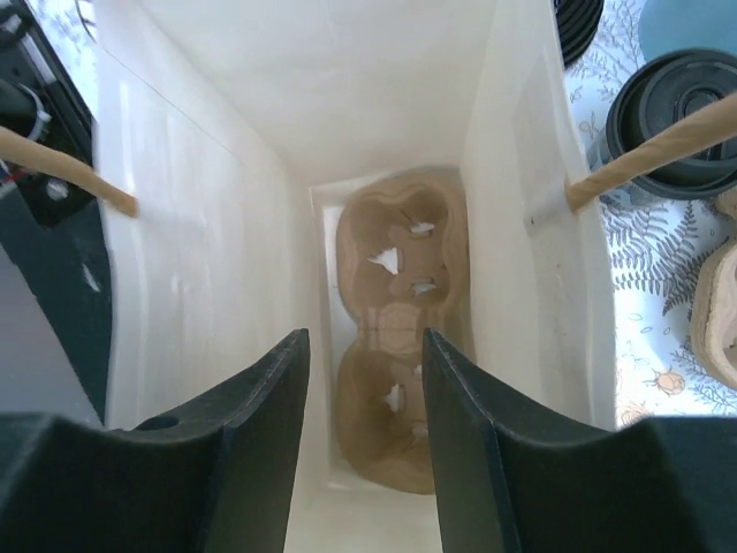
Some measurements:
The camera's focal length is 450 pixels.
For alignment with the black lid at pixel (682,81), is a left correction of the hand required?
No.
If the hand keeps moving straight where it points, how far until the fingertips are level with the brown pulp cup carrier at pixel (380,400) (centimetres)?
7.3 cm.
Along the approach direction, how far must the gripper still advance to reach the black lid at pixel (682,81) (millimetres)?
173 mm.
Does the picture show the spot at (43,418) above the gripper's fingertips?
No.
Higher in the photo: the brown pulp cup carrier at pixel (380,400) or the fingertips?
The fingertips.
